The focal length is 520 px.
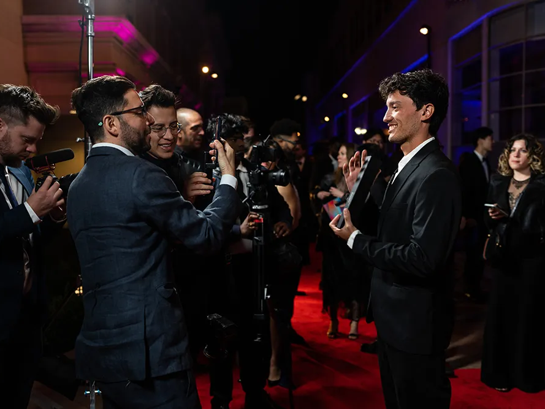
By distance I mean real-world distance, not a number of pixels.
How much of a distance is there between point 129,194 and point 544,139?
11.2 m

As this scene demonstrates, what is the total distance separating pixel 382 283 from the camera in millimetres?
2574

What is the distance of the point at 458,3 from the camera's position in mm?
13727

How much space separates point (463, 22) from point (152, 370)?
1364 centimetres

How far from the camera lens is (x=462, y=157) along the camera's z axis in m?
8.05

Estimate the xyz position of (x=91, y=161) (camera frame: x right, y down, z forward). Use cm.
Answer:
(-73, -17, 210)

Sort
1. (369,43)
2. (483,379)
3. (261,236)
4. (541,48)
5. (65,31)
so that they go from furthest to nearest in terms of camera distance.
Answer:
(369,43) → (541,48) → (65,31) → (483,379) → (261,236)

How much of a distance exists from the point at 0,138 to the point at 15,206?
1.12ft

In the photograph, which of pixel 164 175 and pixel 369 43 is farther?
pixel 369 43

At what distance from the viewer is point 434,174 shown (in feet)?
7.83

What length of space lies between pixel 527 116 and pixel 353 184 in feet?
34.0

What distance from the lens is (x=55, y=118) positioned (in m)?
2.82

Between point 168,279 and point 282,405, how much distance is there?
2402 millimetres

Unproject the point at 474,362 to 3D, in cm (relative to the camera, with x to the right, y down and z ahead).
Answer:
(192, 149, 501)

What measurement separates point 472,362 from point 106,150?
13.9ft

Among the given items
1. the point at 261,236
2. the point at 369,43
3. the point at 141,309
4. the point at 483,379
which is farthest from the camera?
the point at 369,43

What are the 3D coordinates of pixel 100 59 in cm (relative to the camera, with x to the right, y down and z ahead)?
(-291, -245, 878)

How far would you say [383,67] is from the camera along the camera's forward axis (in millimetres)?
22509

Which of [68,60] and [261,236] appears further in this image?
[68,60]

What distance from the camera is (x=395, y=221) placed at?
2.53 m

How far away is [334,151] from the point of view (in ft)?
27.7

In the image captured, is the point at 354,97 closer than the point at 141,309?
No

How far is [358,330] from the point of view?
6.06 meters
